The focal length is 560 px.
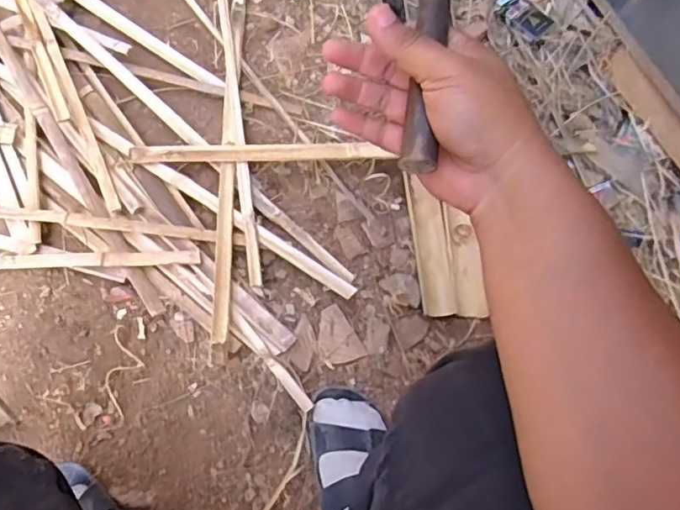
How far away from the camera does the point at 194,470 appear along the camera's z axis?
732 mm

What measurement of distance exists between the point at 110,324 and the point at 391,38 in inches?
25.39

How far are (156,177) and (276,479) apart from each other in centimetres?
47.4

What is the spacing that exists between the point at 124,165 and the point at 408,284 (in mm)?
482

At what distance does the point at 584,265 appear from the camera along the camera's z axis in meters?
0.297

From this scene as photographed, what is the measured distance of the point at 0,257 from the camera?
763 millimetres

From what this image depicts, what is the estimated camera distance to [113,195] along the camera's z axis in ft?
2.655

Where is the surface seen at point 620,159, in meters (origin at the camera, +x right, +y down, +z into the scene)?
(0.465, -0.163, 0.970)

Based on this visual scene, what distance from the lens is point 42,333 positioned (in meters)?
0.777

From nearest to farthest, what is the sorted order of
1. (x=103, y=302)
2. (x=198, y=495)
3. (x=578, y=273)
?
(x=578, y=273)
(x=198, y=495)
(x=103, y=302)

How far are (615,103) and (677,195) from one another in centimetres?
20.9

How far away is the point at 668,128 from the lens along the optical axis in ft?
3.136

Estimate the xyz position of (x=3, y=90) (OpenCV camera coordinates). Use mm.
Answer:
(-574, -280, 887)

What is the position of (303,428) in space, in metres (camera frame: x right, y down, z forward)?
(-0.052, 0.227, 0.754)

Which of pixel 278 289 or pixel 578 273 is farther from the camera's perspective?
pixel 278 289

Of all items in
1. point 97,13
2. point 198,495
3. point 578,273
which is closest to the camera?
point 578,273

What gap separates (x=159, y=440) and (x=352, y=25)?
82.2 cm

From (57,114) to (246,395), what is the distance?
0.506 m

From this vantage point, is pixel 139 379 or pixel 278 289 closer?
pixel 139 379

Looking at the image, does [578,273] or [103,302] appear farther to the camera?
[103,302]

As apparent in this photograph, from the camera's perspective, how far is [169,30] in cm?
104.9

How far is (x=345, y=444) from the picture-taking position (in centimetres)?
70.9

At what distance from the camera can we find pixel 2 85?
0.891m
